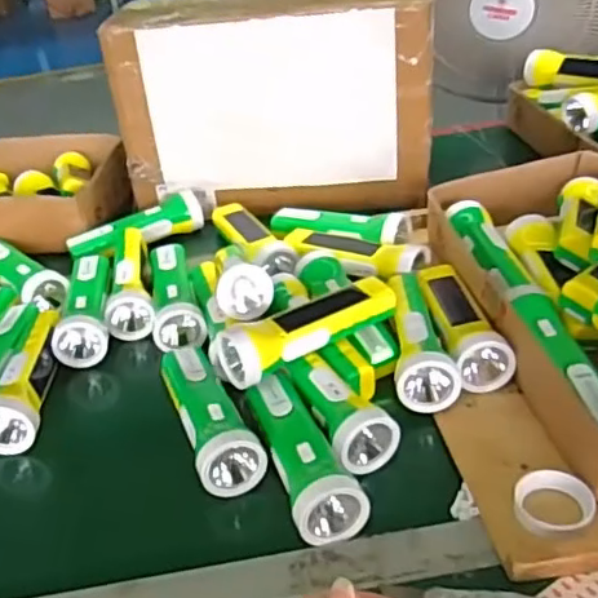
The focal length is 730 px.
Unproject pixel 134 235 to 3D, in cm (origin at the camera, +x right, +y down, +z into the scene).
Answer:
(-19.8, -7.7, 87.9)

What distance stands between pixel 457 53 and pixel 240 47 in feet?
2.033

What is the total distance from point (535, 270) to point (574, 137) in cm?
31.3

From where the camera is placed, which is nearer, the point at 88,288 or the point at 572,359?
the point at 572,359

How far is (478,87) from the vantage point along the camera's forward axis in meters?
1.377

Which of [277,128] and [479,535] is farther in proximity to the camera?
[277,128]

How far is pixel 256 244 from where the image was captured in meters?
0.828

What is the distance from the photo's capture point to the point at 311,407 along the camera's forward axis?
62.2 centimetres

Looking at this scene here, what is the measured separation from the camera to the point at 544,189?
0.851 metres

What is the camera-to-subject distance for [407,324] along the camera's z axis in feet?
2.184

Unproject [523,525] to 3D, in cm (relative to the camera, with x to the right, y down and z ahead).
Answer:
(15.9, 16.0, 52.7)

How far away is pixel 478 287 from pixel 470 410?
0.124 meters

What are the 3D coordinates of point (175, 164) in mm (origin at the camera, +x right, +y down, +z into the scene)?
(-162, -175, 949)

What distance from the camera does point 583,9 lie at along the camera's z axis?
1211mm

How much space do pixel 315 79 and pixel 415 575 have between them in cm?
59.6

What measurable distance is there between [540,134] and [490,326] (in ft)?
1.571

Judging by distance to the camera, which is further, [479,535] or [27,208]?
[27,208]

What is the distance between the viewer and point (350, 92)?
34.88 inches

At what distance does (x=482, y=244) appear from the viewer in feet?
2.518

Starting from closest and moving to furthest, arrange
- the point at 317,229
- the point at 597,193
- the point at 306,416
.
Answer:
1. the point at 306,416
2. the point at 597,193
3. the point at 317,229

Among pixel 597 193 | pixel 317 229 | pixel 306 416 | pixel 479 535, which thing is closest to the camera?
pixel 479 535

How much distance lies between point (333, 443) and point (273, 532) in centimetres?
9.8

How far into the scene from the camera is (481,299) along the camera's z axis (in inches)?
27.36
